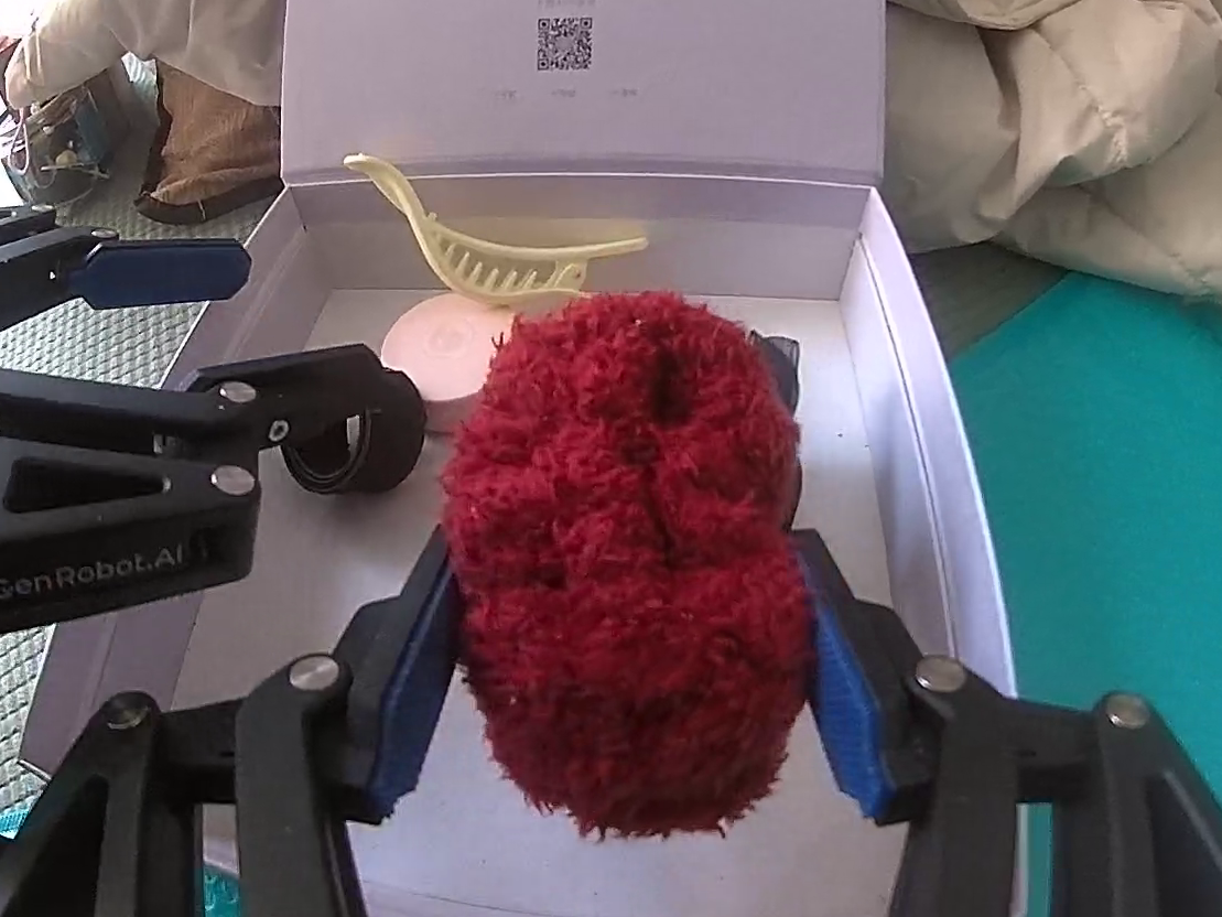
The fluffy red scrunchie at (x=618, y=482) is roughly 5.4 cm across.
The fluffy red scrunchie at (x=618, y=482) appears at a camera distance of 10.6 cm.
